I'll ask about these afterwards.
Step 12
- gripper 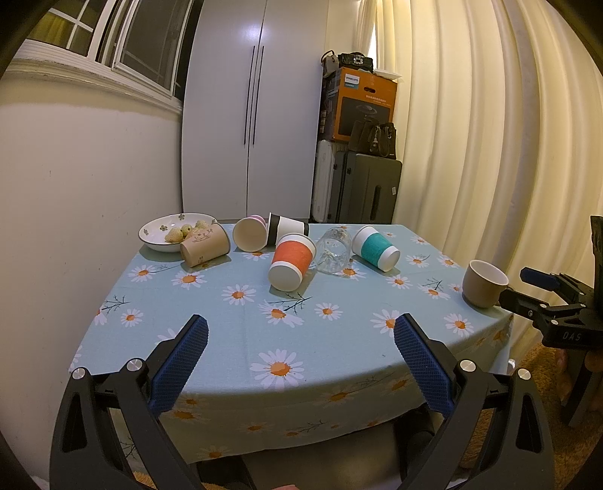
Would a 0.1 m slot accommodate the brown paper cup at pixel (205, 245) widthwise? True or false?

True

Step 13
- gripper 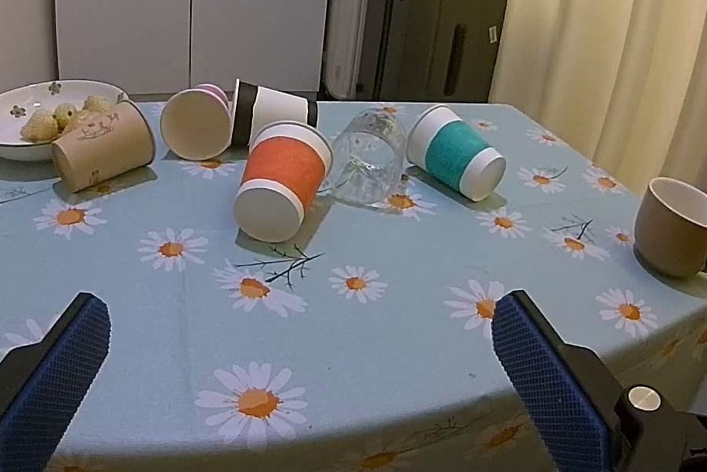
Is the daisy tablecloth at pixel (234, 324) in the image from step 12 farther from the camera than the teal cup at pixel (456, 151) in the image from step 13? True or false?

False

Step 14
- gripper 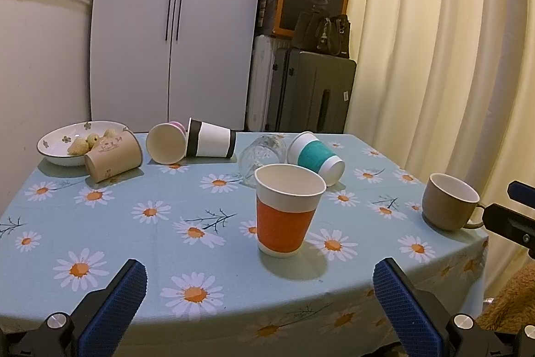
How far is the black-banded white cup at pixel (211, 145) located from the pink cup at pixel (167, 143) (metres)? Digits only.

0.081

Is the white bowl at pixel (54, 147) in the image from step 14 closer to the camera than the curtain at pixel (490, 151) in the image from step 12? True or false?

True

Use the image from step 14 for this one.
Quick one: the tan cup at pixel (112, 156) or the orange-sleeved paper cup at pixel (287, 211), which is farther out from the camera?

tan cup

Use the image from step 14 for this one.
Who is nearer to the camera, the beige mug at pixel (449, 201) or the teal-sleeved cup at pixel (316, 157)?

beige mug

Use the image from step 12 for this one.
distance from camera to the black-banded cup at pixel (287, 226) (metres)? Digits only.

0.509

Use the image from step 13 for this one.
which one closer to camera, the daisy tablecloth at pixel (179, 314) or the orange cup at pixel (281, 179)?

daisy tablecloth

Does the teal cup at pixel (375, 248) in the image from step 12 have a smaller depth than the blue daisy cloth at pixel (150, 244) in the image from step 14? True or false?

False

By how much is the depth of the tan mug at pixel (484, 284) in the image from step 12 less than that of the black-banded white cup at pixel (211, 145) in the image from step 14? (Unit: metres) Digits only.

0.186

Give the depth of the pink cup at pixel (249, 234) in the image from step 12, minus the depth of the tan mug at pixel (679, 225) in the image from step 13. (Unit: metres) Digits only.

0.156

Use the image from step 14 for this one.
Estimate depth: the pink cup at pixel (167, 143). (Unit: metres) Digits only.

0.488

